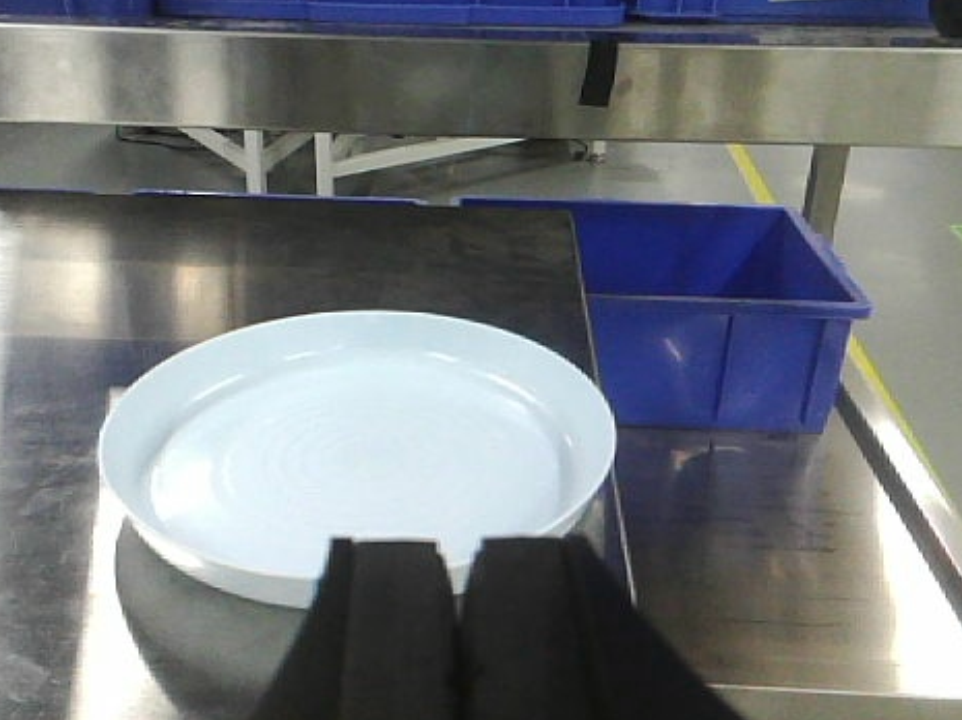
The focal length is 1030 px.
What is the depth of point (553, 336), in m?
0.483
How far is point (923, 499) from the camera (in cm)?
101.4
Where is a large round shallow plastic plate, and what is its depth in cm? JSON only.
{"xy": [284, 437], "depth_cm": 39.6}
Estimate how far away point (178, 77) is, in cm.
62.5
